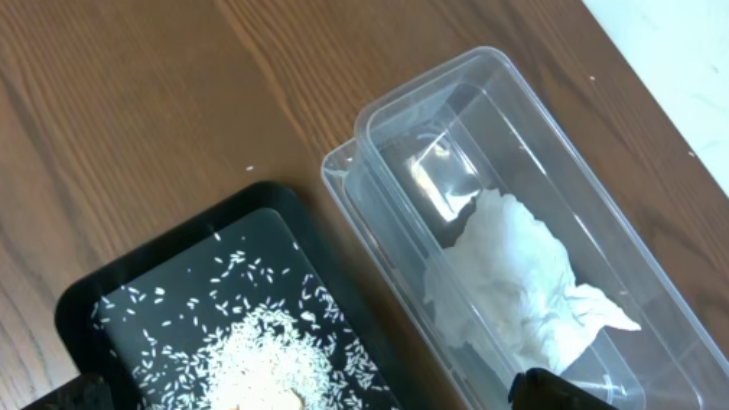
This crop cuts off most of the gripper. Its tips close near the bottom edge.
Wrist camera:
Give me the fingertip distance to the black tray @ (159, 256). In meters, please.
0.291 m
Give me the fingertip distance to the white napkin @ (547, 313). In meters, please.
0.337 m
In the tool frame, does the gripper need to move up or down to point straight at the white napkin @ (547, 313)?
down
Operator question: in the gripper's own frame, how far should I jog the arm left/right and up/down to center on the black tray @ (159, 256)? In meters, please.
left: 0.116 m, down: 0.105 m
